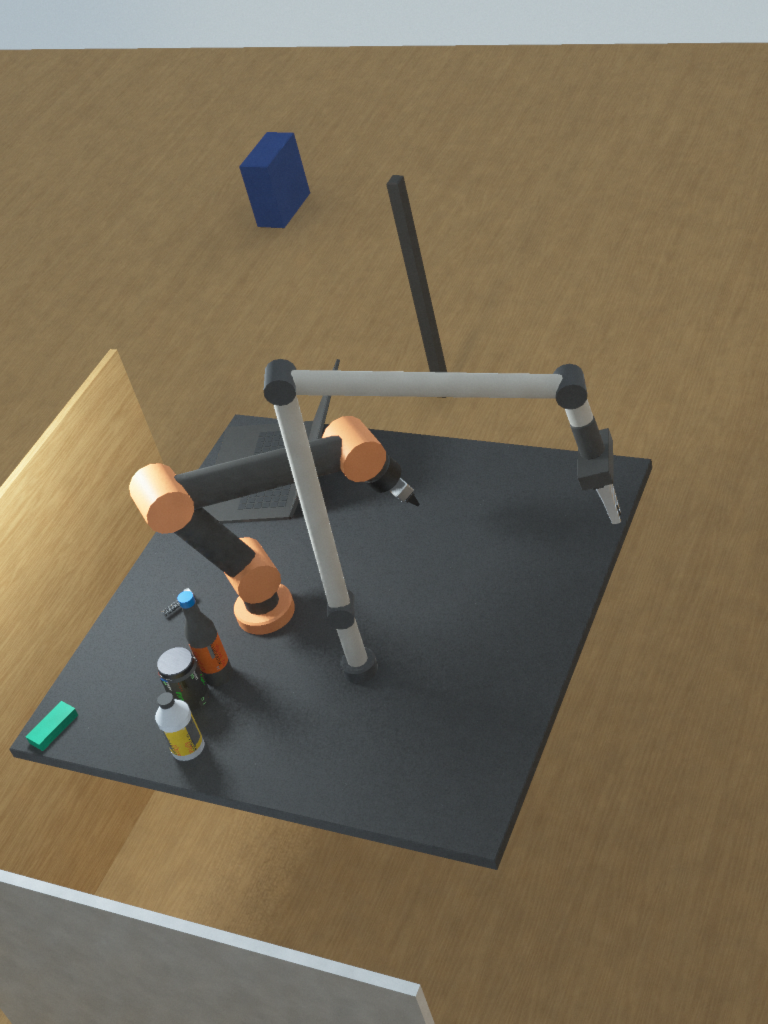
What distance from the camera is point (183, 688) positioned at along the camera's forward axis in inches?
111.83

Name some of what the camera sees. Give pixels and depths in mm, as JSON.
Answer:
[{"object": "block", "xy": [52, 726], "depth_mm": 2911}]

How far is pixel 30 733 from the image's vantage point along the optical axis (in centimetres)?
290.9

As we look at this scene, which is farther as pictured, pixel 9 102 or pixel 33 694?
pixel 9 102

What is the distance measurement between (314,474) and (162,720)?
58.2 centimetres

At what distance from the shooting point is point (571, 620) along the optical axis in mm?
2862

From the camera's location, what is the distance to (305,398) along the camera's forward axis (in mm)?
5131

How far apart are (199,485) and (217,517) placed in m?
0.532

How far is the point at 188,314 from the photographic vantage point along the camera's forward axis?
5673 mm

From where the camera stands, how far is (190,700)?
2.866 meters

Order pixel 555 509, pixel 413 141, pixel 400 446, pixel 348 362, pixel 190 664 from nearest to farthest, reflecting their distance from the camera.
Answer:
pixel 190 664 < pixel 555 509 < pixel 400 446 < pixel 348 362 < pixel 413 141

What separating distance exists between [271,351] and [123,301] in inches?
31.99

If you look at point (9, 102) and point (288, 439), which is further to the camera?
point (9, 102)

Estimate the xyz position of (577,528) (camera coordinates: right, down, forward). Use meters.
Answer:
(0.401, 0.034, 3.043)

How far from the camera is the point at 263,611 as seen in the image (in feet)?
9.820

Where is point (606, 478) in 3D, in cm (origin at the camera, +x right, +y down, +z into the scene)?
(37.6, -5.7, 248.4)

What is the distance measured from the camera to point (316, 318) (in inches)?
215.55

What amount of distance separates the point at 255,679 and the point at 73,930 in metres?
0.611
